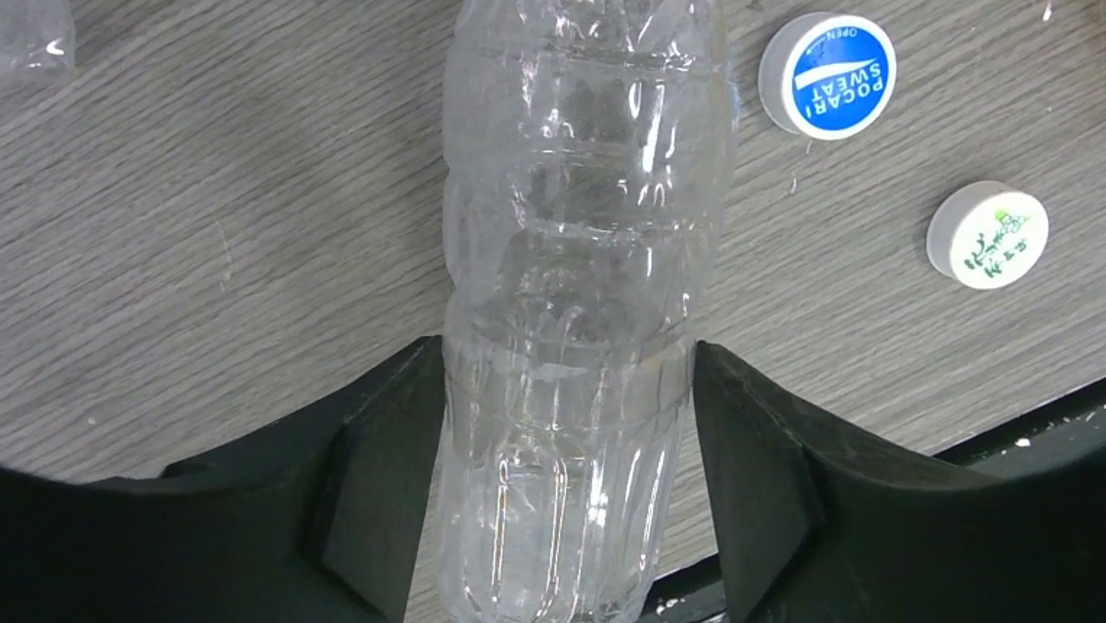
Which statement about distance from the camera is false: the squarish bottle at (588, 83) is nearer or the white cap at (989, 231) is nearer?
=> The white cap is nearer
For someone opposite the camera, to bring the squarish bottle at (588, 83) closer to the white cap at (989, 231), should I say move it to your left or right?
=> Left
